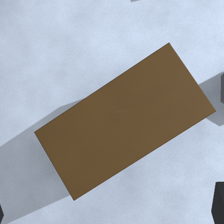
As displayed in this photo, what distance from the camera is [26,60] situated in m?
0.245

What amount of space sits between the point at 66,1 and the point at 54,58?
46 mm

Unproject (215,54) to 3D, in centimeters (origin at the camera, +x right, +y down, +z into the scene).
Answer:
(7.5, -4.1, 21.9)

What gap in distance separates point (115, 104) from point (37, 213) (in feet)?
0.407

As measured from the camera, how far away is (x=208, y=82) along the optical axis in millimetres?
219

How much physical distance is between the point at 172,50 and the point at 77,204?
0.136 meters

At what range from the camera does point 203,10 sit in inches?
8.77

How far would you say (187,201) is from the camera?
0.707ft

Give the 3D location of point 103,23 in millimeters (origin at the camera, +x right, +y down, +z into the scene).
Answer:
(-6, -68, 236)

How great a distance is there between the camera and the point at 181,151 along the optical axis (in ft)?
0.718

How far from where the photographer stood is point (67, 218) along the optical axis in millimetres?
230

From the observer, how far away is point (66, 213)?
0.231m

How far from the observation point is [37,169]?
237 millimetres

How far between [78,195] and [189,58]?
0.126 meters

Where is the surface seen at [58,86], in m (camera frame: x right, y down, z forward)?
(-0.041, -0.020, 0.238)

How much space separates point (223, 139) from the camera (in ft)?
0.703

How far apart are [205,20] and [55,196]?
0.563 feet
